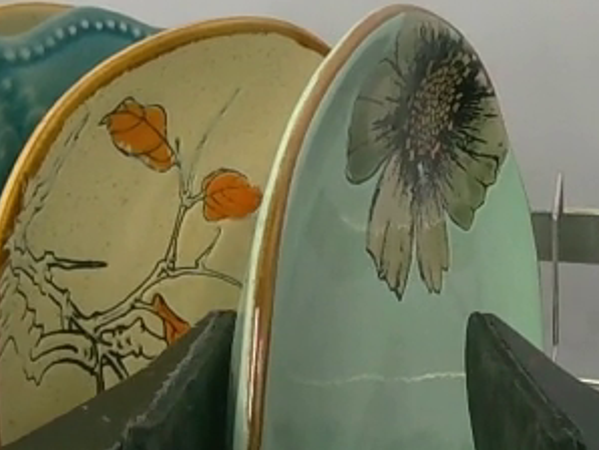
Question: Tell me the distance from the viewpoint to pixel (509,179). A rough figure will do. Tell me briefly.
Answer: It's about 23 centimetres away.

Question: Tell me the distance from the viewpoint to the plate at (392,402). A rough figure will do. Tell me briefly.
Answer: It's about 17 centimetres away.

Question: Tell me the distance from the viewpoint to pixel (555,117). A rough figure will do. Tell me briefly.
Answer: It's about 43 centimetres away.

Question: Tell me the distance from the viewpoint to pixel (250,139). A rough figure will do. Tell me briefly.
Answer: It's about 22 centimetres away.

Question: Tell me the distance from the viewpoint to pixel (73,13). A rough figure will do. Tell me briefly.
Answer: It's about 21 centimetres away.

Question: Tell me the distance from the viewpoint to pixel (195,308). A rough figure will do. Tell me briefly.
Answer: It's about 20 centimetres away.

